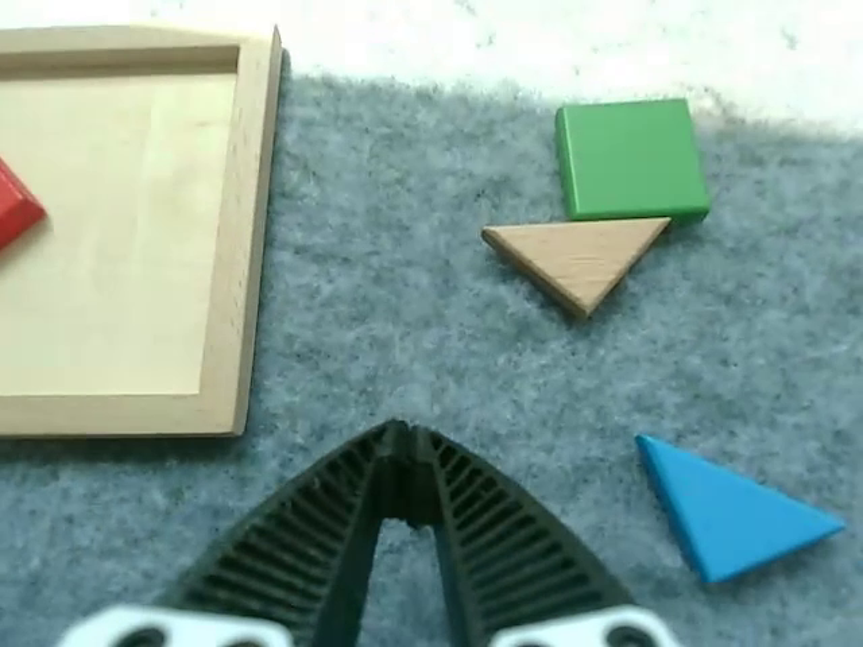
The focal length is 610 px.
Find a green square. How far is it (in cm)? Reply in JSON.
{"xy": [630, 165], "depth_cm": 16.0}
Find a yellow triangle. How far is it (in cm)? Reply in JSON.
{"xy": [573, 262], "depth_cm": 15.3}
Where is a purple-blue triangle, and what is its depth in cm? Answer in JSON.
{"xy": [735, 525], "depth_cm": 13.6}
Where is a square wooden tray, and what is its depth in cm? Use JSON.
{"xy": [136, 128], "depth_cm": 17.7}
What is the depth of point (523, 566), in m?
0.088
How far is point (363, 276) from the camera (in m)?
0.164
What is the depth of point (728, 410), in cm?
15.0
